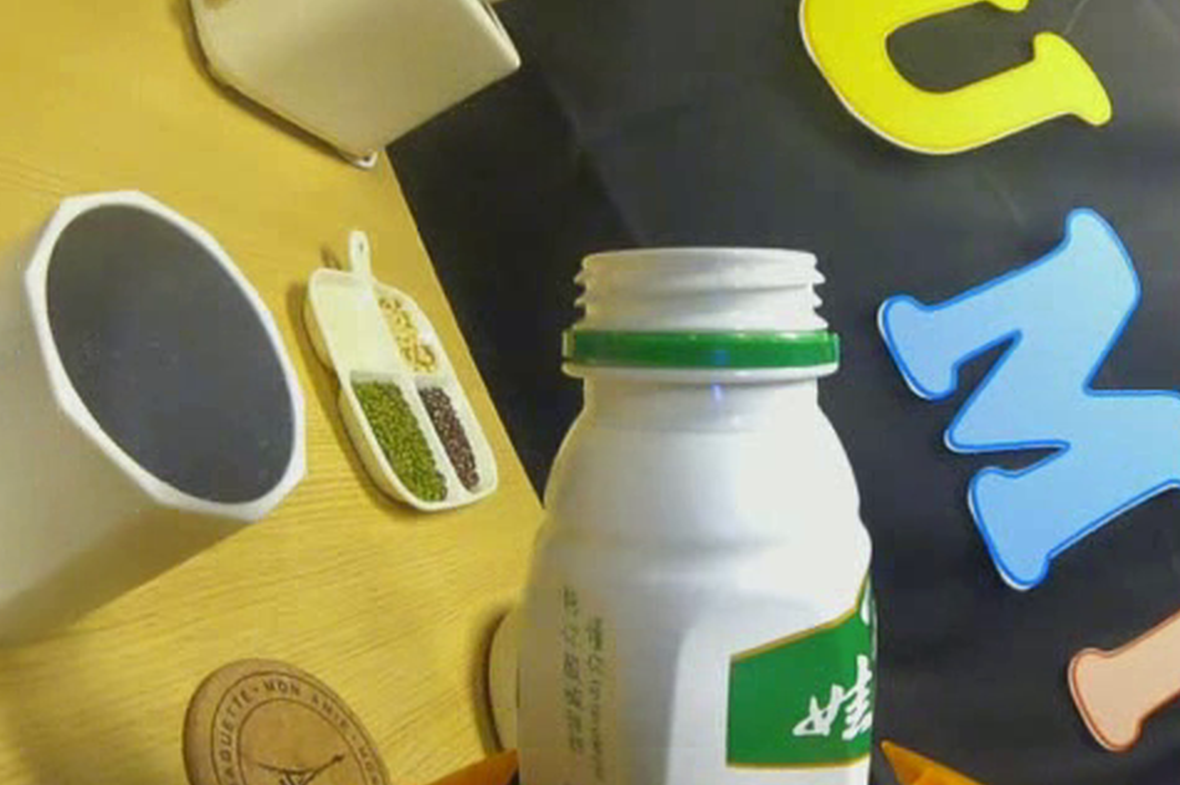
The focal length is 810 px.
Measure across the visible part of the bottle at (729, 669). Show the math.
Real size: about 4.8 cm
Endpoints: (515, 669), (873, 669)
Size in the image = 873 - 515 = 358 px
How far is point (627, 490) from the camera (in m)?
0.097
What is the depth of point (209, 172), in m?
0.365
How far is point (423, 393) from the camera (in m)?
0.478
